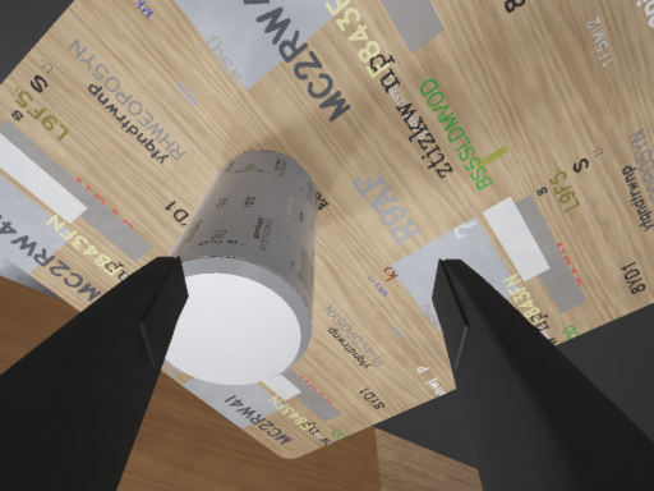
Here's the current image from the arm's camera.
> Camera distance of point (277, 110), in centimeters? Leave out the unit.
23.2
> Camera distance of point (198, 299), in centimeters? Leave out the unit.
14.8
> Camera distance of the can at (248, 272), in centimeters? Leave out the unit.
14.3
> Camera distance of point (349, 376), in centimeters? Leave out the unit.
34.8
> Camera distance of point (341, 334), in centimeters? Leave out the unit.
32.3
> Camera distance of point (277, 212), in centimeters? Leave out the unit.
18.1
